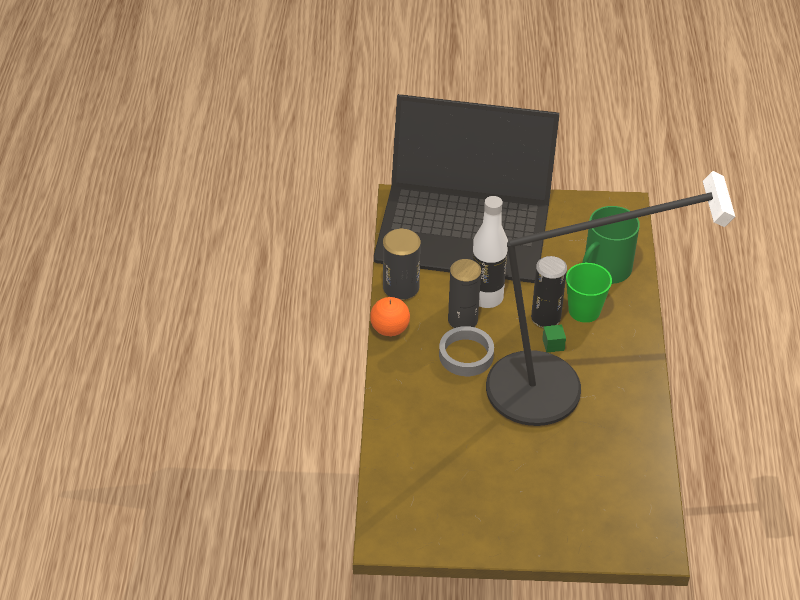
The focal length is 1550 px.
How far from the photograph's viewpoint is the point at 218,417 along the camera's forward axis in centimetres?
338.5

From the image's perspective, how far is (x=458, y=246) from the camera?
113.05 inches

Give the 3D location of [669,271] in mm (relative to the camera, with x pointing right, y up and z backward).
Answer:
(643, 68, -3705)

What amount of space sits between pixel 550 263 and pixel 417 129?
42.4 centimetres

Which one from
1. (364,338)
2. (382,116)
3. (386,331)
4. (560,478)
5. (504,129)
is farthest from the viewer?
(382,116)

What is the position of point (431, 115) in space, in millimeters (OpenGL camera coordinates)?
(59, 345, -2902)

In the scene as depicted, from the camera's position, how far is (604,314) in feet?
9.098

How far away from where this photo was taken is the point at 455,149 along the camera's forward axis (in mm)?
2927

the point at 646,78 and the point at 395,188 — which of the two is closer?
the point at 395,188

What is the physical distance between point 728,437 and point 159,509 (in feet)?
4.018

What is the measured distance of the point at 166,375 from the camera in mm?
3467

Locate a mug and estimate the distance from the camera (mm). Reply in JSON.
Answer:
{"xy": [613, 243], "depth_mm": 2751}

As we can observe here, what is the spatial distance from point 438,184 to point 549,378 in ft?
1.678

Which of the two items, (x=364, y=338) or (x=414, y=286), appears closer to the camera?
(x=414, y=286)

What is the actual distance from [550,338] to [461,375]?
0.552 ft

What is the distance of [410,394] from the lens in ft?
8.665

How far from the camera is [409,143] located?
293.6 centimetres

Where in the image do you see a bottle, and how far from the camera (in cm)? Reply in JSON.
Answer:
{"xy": [491, 254], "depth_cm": 268.3}

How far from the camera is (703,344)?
3.545 meters
